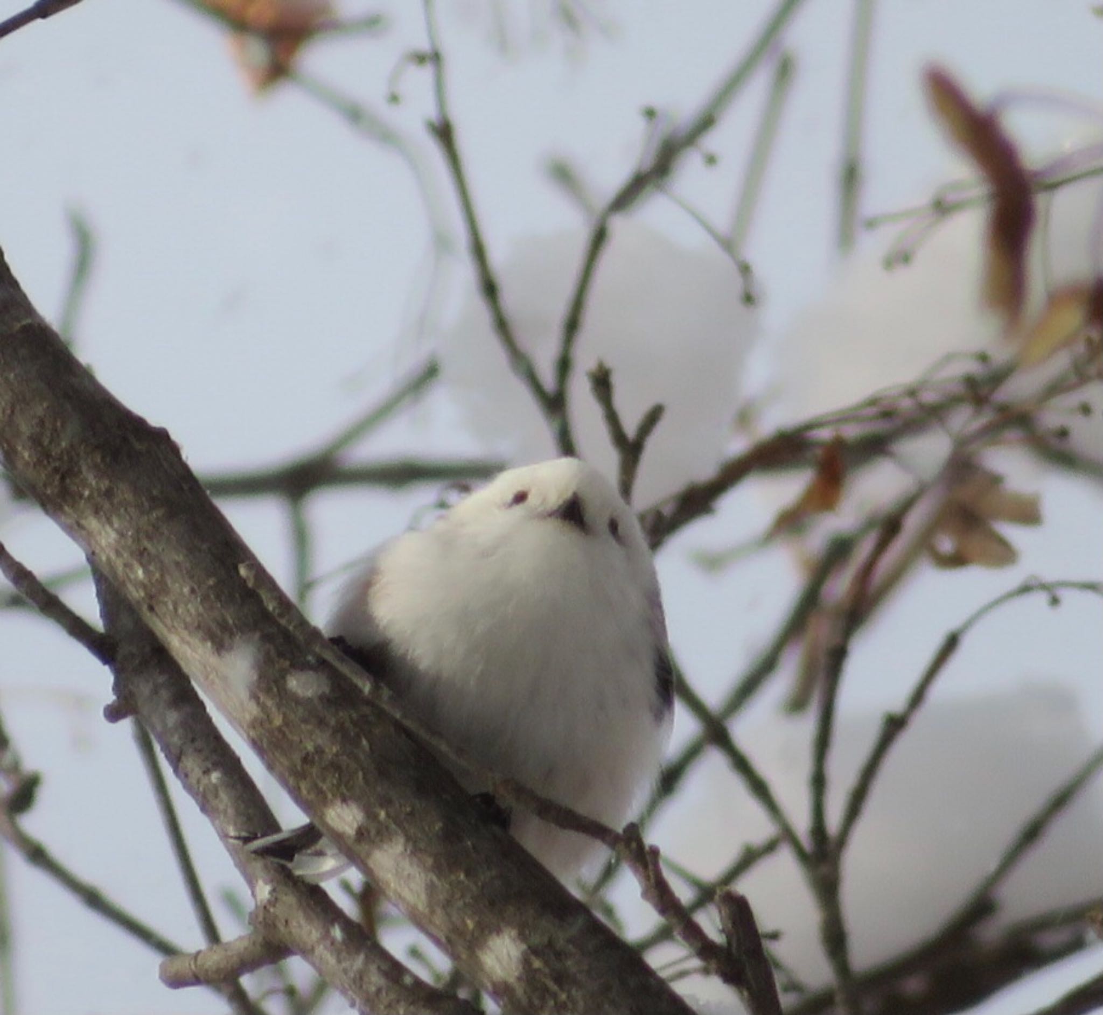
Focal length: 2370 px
> closer to camera: the surface at (x=362, y=787) or the dried brown leaf at (x=1000, y=184)?
a. the surface at (x=362, y=787) b. the dried brown leaf at (x=1000, y=184)
a.
> Say how far the dried brown leaf at (x=1000, y=184) is from the surface at (x=362, y=787).
a. 18 centimeters b. 9 centimeters
a.
> How much distance separates the camera from the surface at (x=550, y=576)?
a. 77 centimeters b. 39 centimeters
b.
